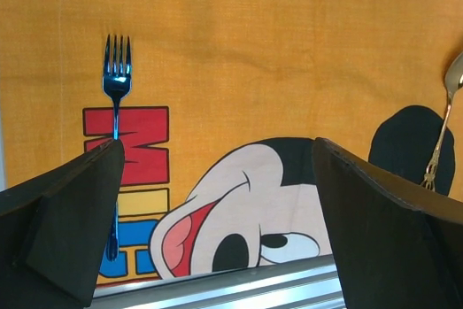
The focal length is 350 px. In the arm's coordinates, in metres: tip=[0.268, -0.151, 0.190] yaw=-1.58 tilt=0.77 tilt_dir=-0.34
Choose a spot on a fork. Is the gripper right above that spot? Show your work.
Fork: pixel (115, 81)
Spot straight below the gripper: (162, 97)
Error right in the picture ≈ -0.040 m
Error up in the picture ≈ 0.017 m
Picture right, in the arm's axes = (cos(yaw), sin(yaw)) = (cos(-1.58), sin(-1.58)) = (-0.009, -1.000)
Picture up, in the arm's axes = (-sin(yaw), cos(yaw)) = (1.000, -0.009)
Move = error right · picture right + error up · picture up = -0.040 · (-0.009, -1.000) + 0.017 · (1.000, -0.009) = (0.017, 0.040) m
Goal = tip + move = (0.268, -0.151) + (0.017, 0.040) = (0.285, -0.111) m
Length of the move = √(0.017² + 0.040²) = 0.043 m
Lined up (within 0.02 m)? 0.043 ≥ 0.02, so no
